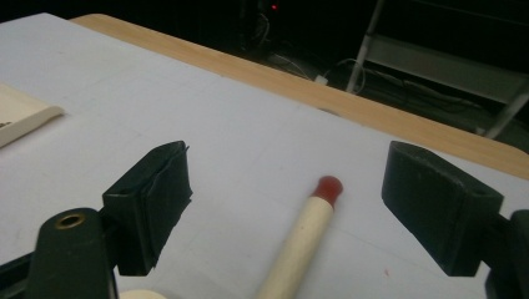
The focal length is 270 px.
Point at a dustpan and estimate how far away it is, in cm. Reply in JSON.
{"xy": [25, 121], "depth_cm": 25.9}
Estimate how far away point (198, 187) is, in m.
0.237
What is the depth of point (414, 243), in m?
0.214
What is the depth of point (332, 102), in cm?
38.8
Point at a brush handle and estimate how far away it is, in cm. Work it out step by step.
Pixel: (302, 241)
Edge pixels: (289, 234), (317, 249)
Apparent size = √((317 − 289)² + (249 − 234)²) = 32 px
Physical size ≈ 2.3 cm
Distance = focal length × physical size ÷ apparent size = 270 × 2.3 ÷ 32 = 19.4 cm
